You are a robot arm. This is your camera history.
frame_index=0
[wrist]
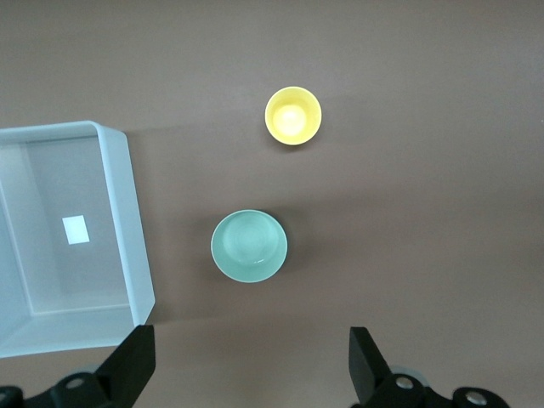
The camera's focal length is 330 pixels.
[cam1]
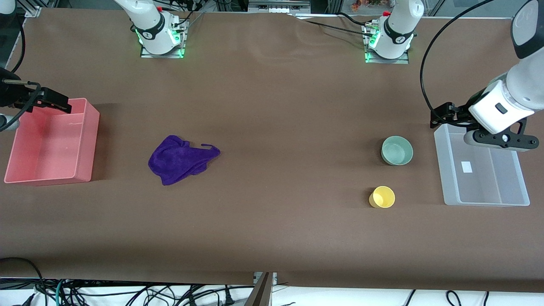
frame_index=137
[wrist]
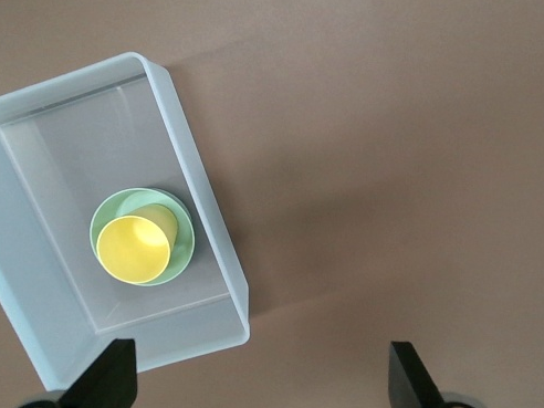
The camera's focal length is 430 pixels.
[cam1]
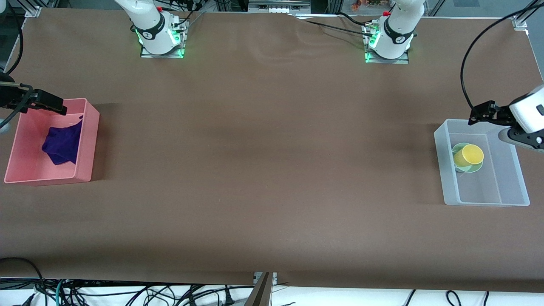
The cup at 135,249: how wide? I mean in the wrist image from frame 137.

88 mm.

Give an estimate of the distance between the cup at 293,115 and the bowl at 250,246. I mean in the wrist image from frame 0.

227 mm.

